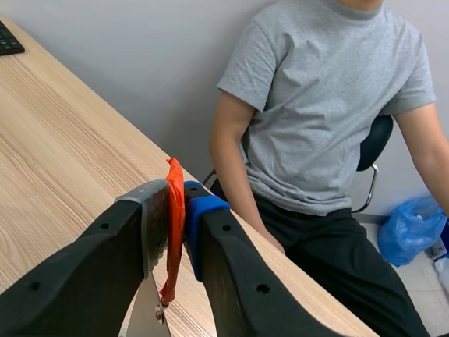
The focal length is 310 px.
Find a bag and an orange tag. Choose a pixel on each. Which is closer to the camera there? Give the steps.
Bag: at (415, 225), depth ≈ 156.0 cm
Orange tag: at (178, 221), depth ≈ 11.3 cm
Compare the depths: 11.3 < 156.0
Answer: orange tag
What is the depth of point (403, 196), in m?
1.53
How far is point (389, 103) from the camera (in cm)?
77.9
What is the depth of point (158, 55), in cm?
85.8
